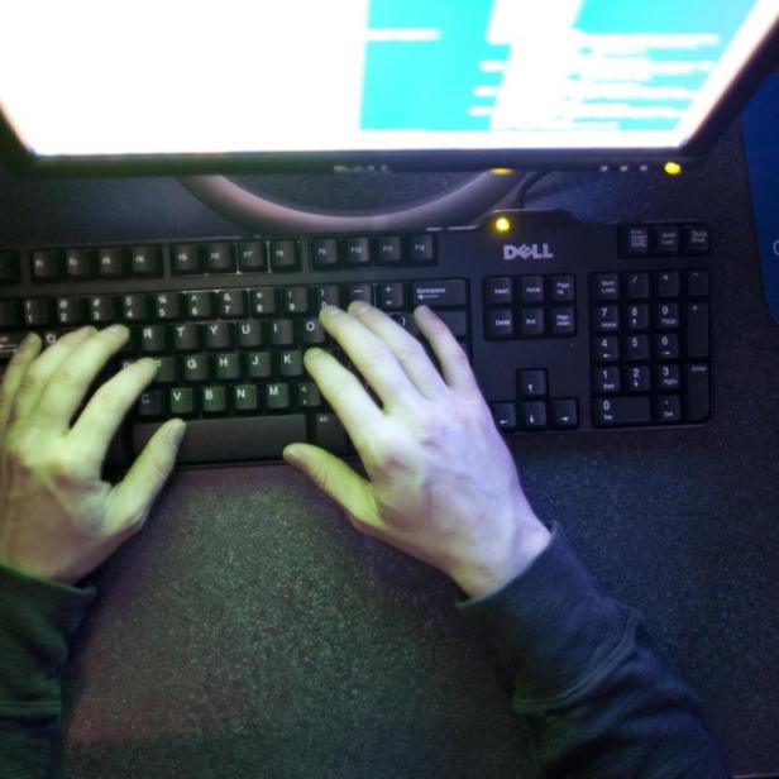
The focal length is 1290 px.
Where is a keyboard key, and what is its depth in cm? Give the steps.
Pixel: (232, 438)
Opposite edges: (133, 444), (305, 433)
Apparent span = sqrt((305 - 133)^2 + (444 - 433)^2) = 172 px
True span ≈ 10.5 cm
Distance from the camera = focal length * true span / apparent span = 1290 * 10.5 / 172 = 78.8 cm
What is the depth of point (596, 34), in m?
0.69
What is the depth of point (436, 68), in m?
0.71
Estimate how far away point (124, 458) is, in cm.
77.8
